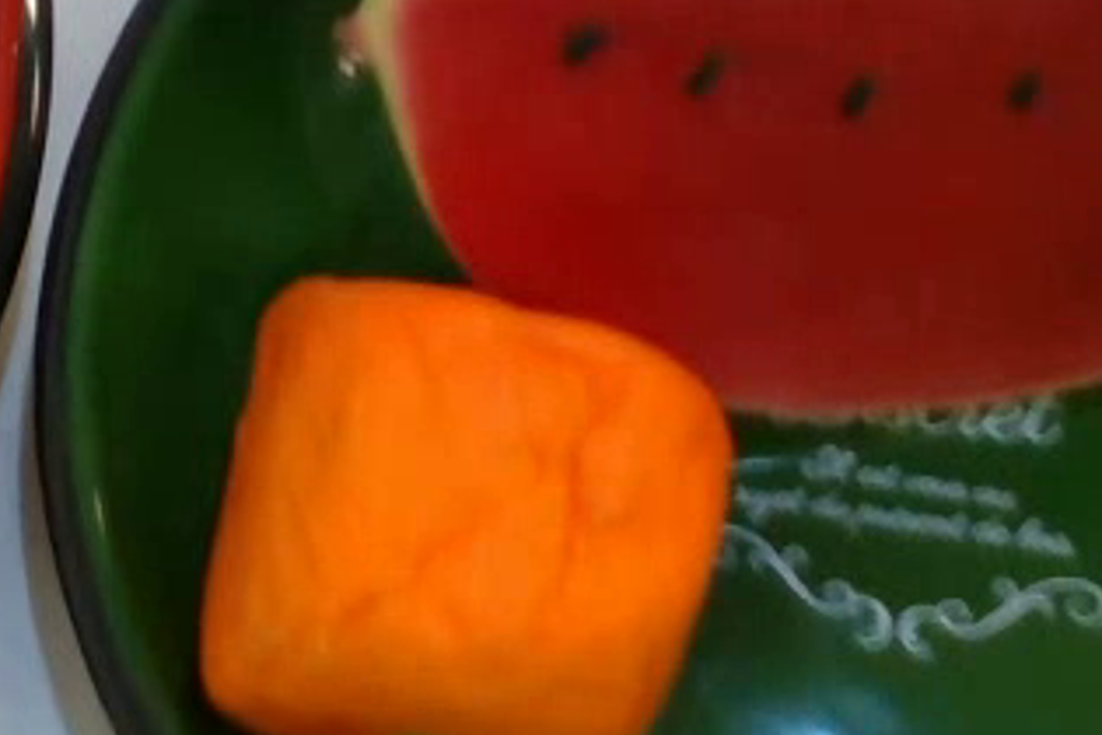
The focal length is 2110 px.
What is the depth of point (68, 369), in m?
0.270
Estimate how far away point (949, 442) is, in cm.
29.1
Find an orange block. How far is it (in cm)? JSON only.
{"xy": [460, 540], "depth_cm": 23.3}
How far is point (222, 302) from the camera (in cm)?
29.2
